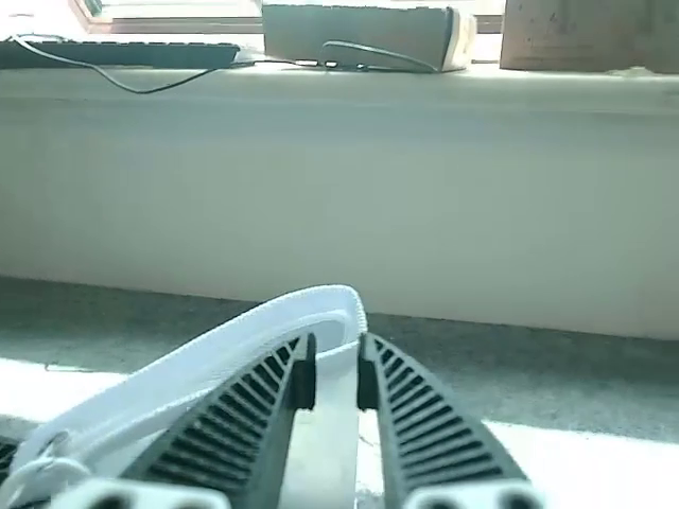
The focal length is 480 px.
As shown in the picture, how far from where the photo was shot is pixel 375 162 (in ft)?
1.57

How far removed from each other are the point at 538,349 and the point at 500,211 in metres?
0.14

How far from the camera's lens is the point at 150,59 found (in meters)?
0.46

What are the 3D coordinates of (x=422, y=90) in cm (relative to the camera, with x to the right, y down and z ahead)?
(6.3, -14.5, 42.2)

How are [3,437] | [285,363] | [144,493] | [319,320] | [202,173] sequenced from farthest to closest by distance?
[202,173]
[3,437]
[319,320]
[285,363]
[144,493]

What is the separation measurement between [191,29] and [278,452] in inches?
38.25

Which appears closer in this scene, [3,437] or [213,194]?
[3,437]

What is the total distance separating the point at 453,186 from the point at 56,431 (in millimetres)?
405

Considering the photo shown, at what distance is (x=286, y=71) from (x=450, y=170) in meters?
0.18

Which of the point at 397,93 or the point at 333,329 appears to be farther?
the point at 397,93

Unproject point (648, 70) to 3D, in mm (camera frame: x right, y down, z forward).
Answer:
(261, -162, 419)

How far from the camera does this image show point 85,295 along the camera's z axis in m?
0.59

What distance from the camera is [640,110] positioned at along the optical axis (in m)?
0.40

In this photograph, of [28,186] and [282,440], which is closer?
[282,440]

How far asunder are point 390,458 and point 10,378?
495 mm

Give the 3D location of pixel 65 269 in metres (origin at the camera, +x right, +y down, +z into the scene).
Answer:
(-0.369, 0.019, 0.621)

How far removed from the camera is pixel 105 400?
138 millimetres

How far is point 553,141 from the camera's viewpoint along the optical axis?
43.7cm

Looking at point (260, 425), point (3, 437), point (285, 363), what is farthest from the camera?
point (3, 437)

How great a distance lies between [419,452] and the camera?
3.29 inches

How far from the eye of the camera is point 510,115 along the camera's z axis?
17.00 inches

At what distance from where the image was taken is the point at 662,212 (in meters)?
0.45

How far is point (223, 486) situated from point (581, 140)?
17.46 inches
